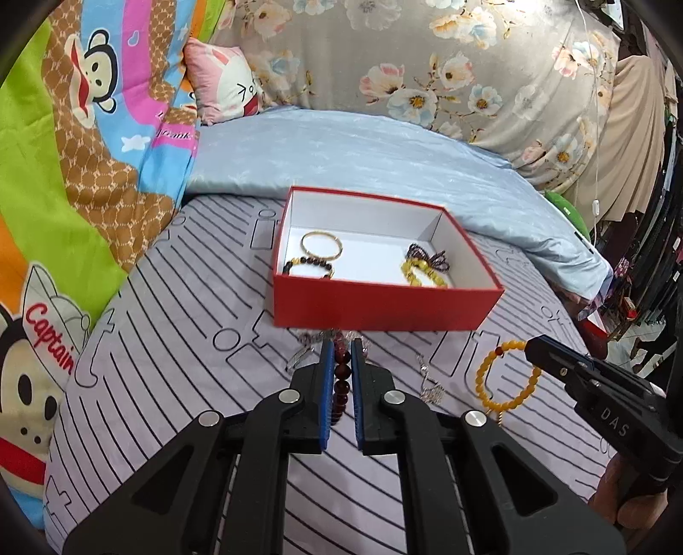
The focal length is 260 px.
From this vantage point, how far off is the surface at <252, 343>? Answer in a sentence. Answer: The distance from the camera to the surface at <252, 343> is 22.2cm.
How far is the surface at <528, 316> from me, looking through this camera? Answer in a sentence. Answer: The camera sees the surface at <528, 316> at a depth of 30.5cm.
Check: the surface at <159, 330> nearer than 8.6cm to camera? Write 1 for yes and 0 for no. Answer: 0
Say the depth of the surface at <434, 266>. Answer in a sentence. Answer: The z-distance from the camera to the surface at <434, 266> is 34.7cm.
